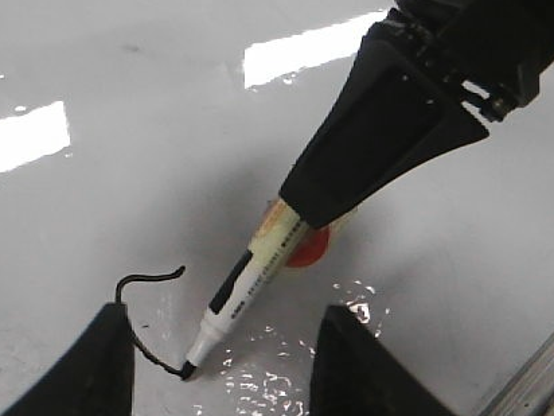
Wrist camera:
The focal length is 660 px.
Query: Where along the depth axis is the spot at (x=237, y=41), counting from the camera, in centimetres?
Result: 37.9
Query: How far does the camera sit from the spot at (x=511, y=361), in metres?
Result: 0.370
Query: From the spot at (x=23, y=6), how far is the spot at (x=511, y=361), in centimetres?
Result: 30.9
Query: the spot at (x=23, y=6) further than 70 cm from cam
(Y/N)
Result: N
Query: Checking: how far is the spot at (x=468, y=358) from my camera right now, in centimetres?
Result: 34.9
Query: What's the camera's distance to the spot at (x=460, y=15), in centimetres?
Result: 20.2
